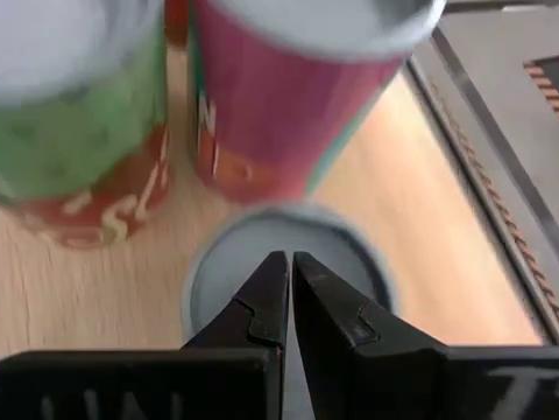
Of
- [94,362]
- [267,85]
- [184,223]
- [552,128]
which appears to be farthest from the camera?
[552,128]

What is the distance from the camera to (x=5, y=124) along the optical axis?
0.217 feet

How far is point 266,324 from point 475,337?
0.12m

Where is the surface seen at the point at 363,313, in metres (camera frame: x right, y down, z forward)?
(0.015, 0.019, 0.070)

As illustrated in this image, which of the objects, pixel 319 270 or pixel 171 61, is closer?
pixel 319 270

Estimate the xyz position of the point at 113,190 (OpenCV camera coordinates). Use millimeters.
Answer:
(-47, -5, 104)

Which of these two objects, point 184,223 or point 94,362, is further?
point 184,223

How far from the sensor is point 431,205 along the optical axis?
17.1 cm

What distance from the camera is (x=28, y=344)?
11.7 centimetres

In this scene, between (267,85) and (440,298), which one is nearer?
(267,85)

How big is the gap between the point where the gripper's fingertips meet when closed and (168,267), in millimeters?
52

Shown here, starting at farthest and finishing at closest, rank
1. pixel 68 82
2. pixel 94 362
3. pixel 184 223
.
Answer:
pixel 184 223 > pixel 68 82 > pixel 94 362

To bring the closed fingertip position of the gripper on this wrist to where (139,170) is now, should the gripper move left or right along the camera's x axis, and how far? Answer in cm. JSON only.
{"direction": "left", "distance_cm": 4.6}

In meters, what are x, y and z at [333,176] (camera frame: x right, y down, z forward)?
(0.023, -0.014, 0.166)

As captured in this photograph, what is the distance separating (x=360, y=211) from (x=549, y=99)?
1845mm

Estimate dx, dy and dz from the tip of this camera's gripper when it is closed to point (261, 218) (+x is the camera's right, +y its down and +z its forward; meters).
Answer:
(-0.012, -0.014, 0.033)

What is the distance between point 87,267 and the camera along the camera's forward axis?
0.13 m

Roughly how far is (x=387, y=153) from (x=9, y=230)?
156 mm

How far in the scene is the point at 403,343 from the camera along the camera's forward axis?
0.197ft

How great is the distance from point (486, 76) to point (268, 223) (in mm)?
1752

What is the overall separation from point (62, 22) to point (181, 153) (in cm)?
8.4

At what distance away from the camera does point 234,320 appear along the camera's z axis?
2.62 inches

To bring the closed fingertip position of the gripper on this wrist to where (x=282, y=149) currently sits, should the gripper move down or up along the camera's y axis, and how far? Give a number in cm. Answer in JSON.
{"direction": "up", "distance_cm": 3.5}

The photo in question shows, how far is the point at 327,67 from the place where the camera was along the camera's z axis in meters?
0.08

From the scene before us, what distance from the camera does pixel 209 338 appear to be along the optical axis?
60 mm

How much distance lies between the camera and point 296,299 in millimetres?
93

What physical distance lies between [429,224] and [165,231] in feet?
0.36
